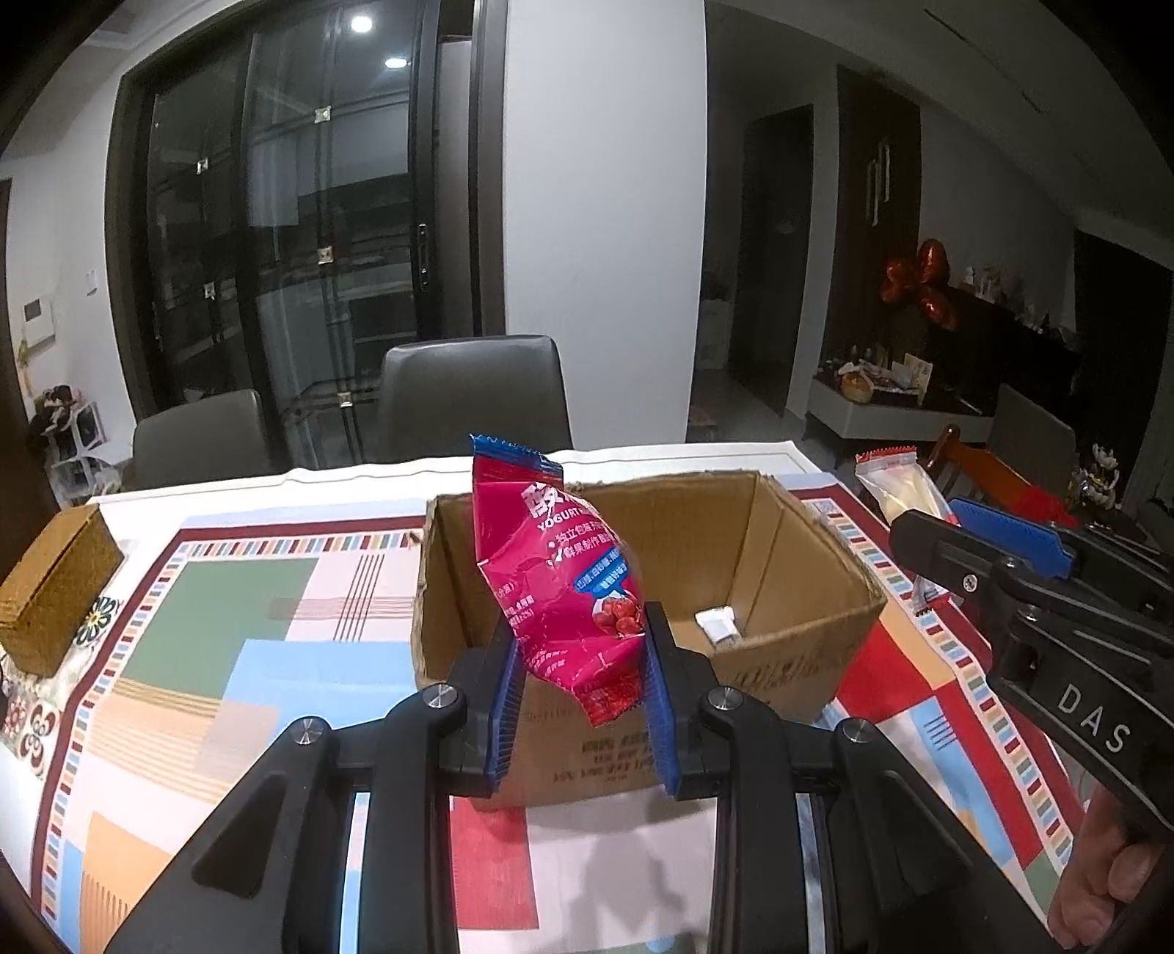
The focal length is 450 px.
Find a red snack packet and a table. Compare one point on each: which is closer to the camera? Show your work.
Red snack packet: at (566, 588), depth ≈ 9.4 cm
Table: at (243, 624), depth ≈ 35.1 cm
Compare the depths: 9.4 < 35.1
Closer: red snack packet
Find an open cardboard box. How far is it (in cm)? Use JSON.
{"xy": [800, 588], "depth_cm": 27.3}
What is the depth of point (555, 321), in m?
1.264
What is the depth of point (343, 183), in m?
1.005
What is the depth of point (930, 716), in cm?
26.8
